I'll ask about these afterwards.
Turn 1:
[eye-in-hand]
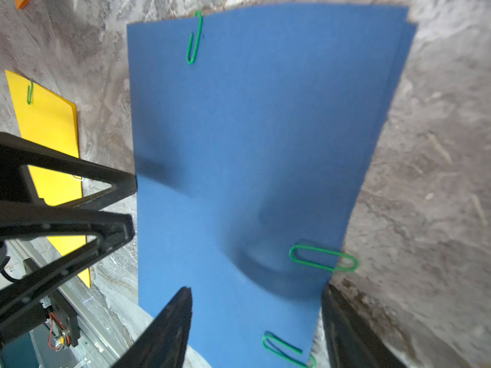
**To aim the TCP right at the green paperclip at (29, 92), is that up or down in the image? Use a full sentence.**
To point straight at the green paperclip at (29, 92), the robot's hand shifts in its camera picture up.

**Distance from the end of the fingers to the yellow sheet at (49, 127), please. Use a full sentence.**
The separation between the fingertips and the yellow sheet at (49, 127) measures 276 millimetres.

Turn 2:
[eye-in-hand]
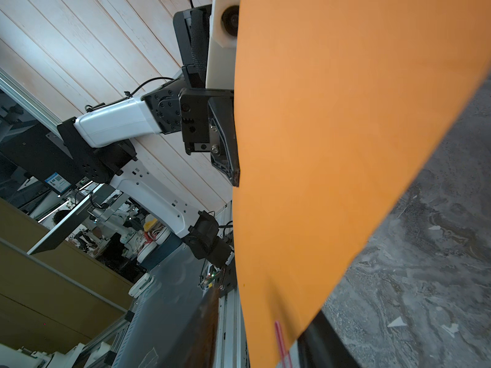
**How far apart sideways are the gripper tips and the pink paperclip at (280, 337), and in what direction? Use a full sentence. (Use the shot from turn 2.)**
The left/right displacement of the pink paperclip at (280, 337) relative to the tool tip is 9 millimetres right.

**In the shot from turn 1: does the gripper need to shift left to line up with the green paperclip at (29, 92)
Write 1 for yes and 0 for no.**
1

